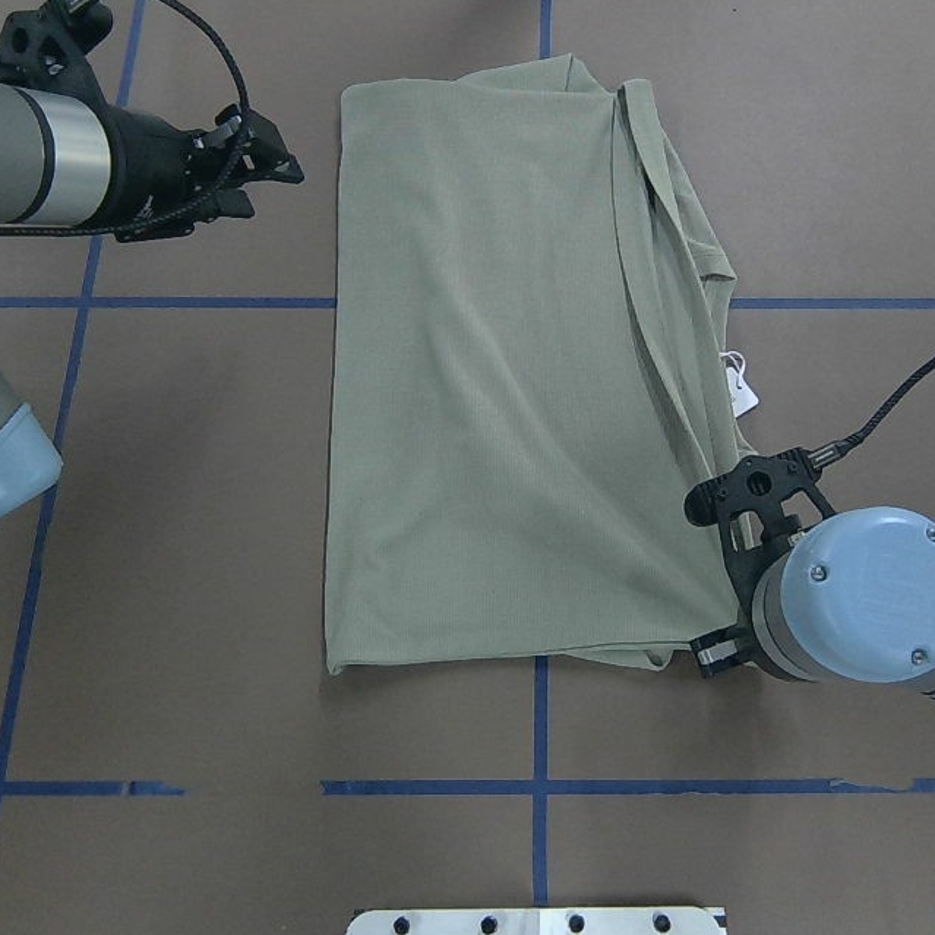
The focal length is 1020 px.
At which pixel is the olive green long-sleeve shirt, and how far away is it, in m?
(533, 291), 0.889 m
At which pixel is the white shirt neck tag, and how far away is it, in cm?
(744, 398), 86.2 cm
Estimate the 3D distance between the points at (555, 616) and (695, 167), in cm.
43.8
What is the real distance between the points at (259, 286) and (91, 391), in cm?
16.5
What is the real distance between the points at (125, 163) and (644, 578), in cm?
46.0
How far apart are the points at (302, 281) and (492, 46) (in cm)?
30.5
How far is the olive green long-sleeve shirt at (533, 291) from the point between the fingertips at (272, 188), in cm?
23.4
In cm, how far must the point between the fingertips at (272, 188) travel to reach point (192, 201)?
12.9
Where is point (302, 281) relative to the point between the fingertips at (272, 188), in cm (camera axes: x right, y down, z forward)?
-1.1, 5.3, 12.8
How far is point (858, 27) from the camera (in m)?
1.015
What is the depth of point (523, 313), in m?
0.881
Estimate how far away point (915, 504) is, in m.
0.838
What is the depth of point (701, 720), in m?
0.775
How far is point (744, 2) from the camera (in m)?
1.021
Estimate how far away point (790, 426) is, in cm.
86.2
